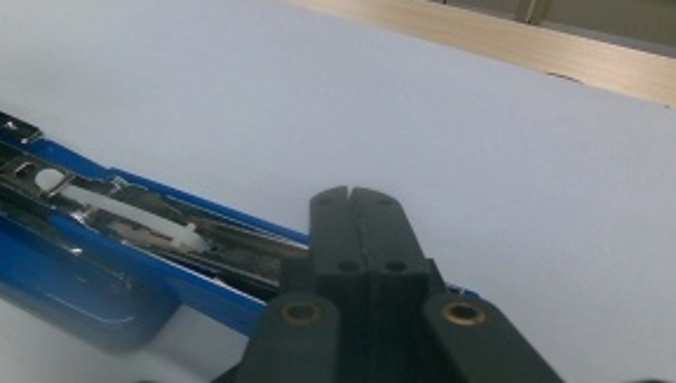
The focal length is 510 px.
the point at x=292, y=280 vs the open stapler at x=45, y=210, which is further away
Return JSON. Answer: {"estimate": "open stapler at x=45, y=210"}
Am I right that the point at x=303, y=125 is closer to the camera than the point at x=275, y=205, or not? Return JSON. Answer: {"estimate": false}
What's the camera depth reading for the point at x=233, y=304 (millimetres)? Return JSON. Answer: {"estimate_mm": 113}
